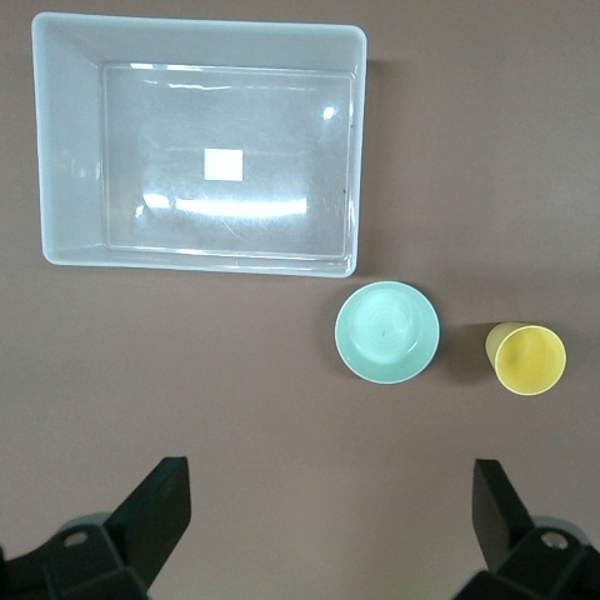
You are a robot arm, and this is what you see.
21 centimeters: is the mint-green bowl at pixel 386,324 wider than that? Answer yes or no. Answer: No.
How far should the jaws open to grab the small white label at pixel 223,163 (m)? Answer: Approx. 0.044 meters.
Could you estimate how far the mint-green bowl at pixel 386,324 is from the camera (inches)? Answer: Approx. 23.5 inches.
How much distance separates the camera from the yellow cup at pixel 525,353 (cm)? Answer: Approx. 58.1 centimeters.
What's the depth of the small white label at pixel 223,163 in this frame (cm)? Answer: Approx. 57.0 centimeters.
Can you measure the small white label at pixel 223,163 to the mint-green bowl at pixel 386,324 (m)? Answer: Approx. 0.274 meters.
